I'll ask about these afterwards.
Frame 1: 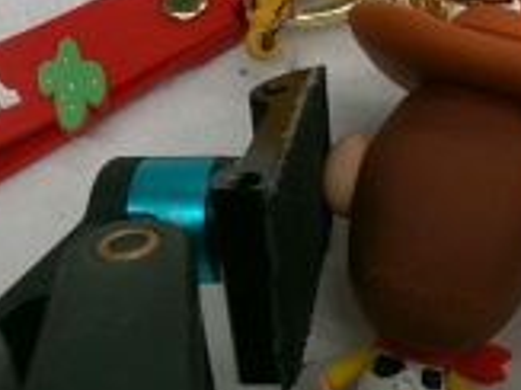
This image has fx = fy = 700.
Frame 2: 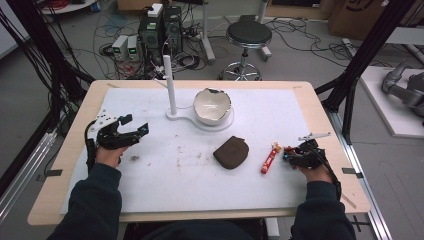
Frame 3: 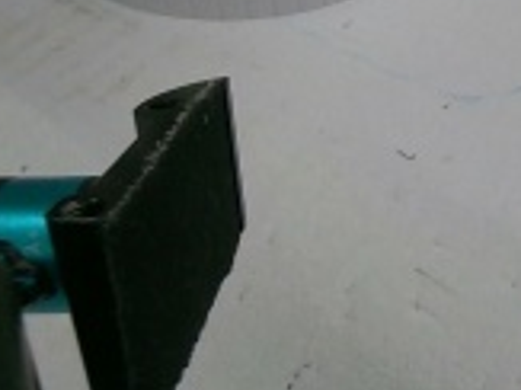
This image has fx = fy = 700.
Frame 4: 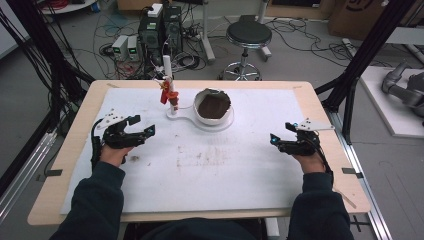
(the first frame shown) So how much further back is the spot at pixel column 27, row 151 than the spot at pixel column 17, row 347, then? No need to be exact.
The spot at pixel column 27, row 151 sits 5 centimeters further back.
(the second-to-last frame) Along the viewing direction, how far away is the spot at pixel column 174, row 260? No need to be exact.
9 centimeters, roughly.
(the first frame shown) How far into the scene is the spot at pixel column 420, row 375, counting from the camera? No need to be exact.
8 centimeters.
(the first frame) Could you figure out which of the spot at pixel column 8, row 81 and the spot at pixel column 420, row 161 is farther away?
The spot at pixel column 8, row 81 is the more distant one.
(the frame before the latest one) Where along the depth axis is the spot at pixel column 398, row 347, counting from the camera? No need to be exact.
The spot at pixel column 398, row 347 sits about 17 centimeters away.
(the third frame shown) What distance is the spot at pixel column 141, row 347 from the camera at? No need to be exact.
The camera is 9 centimeters from the spot at pixel column 141, row 347.
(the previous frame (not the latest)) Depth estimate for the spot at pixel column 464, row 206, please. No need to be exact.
That's 20 centimeters.
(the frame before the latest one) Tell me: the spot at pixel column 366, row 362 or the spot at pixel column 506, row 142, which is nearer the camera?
The nearer one is the spot at pixel column 366, row 362.
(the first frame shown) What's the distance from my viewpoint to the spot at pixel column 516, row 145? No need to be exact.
Looks like 8 centimeters.
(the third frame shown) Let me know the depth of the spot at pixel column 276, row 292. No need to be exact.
19 centimeters.
